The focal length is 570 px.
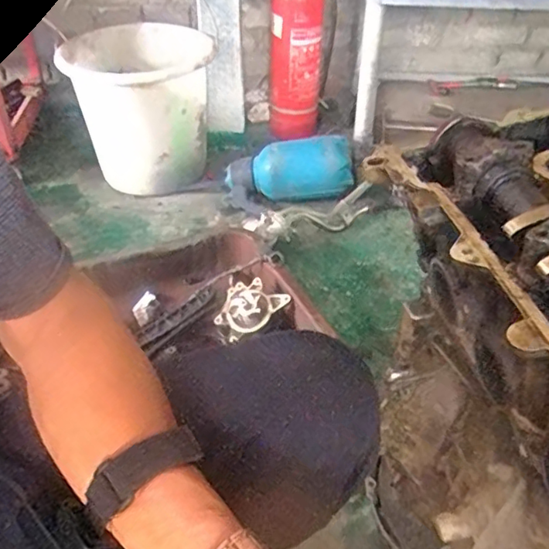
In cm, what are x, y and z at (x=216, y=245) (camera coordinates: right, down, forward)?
(-11.1, -5.5, 108.9)

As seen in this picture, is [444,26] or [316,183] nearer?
[316,183]

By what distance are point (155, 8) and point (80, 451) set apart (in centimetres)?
138.3

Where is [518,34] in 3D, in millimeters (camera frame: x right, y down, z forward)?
(639, -629, 1500)

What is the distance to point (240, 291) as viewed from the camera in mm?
950

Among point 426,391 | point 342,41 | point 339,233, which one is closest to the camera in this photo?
point 426,391

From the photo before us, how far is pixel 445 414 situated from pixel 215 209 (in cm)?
83.6

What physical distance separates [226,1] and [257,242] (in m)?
0.564

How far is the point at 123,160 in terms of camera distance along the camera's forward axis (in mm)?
1301

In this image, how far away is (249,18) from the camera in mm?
1435

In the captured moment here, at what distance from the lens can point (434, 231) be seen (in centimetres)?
37.7

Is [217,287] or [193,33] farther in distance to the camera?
[193,33]

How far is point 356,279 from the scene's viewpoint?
3.663 feet

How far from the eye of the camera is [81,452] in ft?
1.059

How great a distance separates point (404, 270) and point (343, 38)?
61.7 centimetres

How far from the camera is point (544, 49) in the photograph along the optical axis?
5.271ft

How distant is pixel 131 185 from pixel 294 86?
0.501 m

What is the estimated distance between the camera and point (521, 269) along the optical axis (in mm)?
300

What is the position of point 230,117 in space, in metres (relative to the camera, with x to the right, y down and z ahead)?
(-0.110, -0.394, 1.443)

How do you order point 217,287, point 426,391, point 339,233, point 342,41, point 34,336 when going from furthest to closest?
point 342,41, point 339,233, point 217,287, point 426,391, point 34,336

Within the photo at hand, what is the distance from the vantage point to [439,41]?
5.194 feet

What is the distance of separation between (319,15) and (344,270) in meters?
0.663

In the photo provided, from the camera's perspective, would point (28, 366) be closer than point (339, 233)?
Yes
